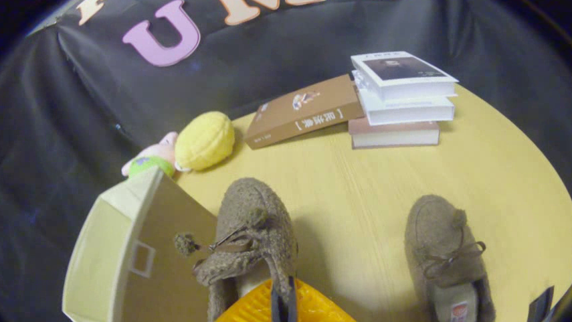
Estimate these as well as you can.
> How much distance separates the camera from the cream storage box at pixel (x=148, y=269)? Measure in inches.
7 in
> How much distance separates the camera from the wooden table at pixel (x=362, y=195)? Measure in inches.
13 in
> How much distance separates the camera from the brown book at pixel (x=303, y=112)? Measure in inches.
18 in
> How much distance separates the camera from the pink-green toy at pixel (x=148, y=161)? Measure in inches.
20 in
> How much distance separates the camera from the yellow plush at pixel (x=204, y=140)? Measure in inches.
19 in
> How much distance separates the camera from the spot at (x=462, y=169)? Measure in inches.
11 in
